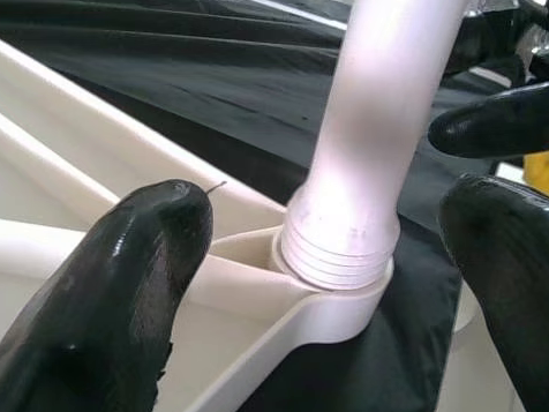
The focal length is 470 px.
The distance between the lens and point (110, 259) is 7 cm.
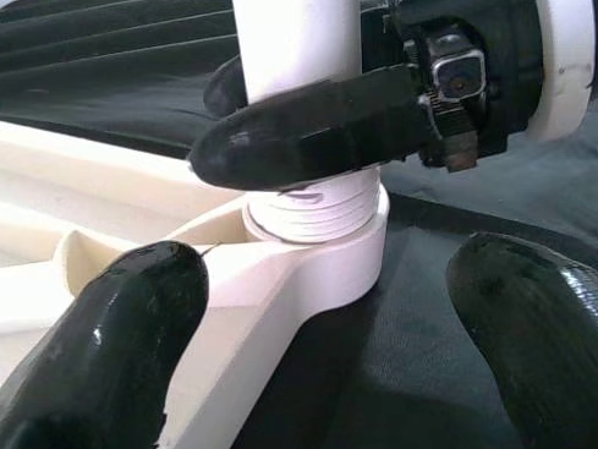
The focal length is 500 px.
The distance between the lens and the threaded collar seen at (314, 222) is 19 cm.
